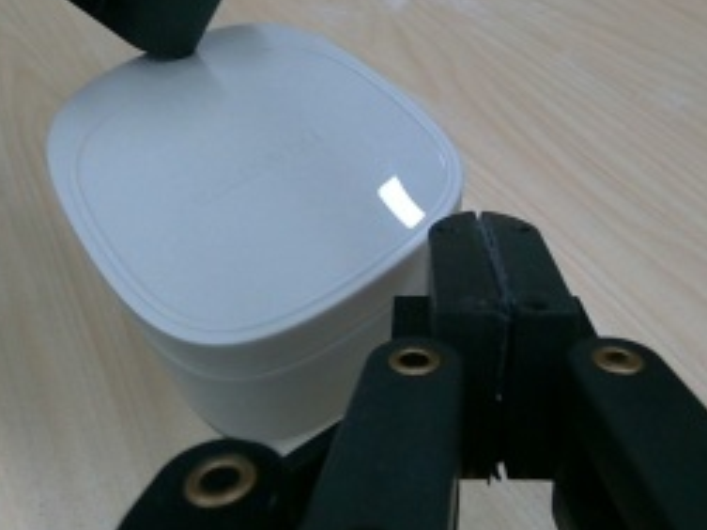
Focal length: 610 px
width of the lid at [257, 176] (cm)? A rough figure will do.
7
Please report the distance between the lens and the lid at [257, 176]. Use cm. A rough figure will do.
12
